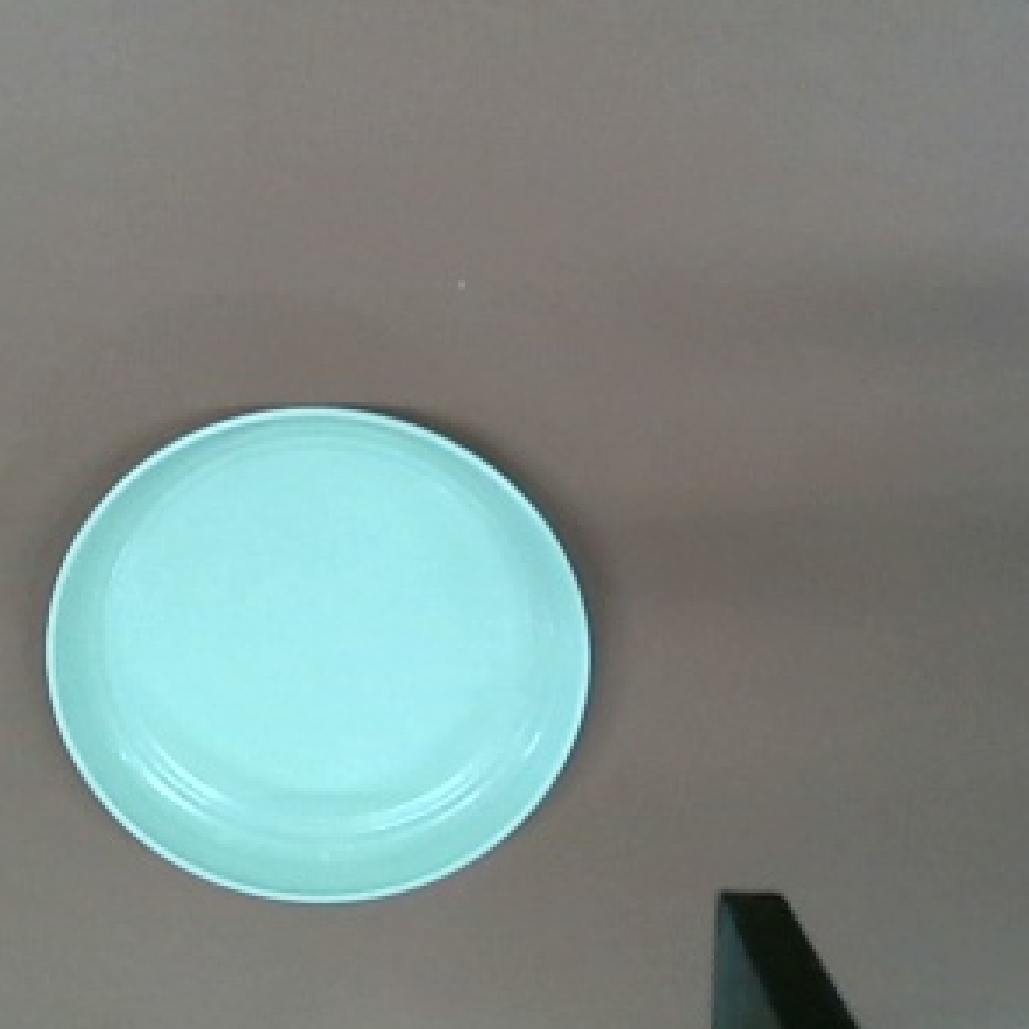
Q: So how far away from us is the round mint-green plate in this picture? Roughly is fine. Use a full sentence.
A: In camera coordinates, the round mint-green plate has a depth of 513 mm.
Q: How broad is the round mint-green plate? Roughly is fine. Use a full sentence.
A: The round mint-green plate is approximately 199 mm in width.
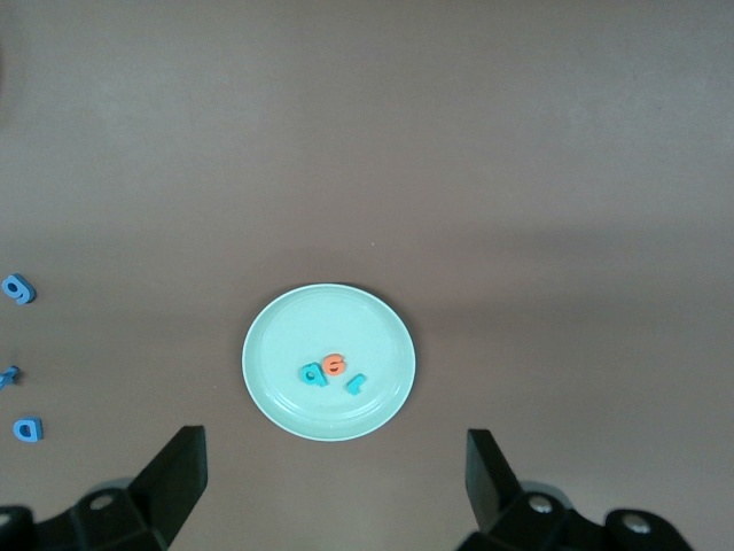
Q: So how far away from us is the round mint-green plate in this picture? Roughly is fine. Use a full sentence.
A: In camera coordinates, the round mint-green plate has a depth of 517 mm.
